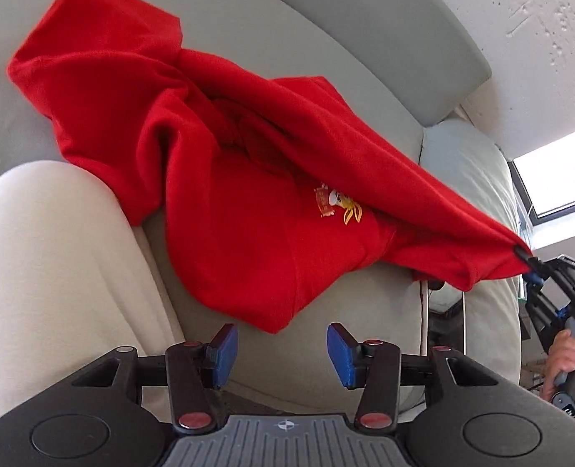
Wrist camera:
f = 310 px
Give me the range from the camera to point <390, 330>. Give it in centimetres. 31 cm.
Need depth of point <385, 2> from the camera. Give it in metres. 0.48 m.
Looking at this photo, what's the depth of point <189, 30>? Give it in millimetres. 286 mm.
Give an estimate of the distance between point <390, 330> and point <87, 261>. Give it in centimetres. 29 cm.
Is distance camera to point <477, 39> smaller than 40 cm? No.
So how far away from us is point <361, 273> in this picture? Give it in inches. 12 in.
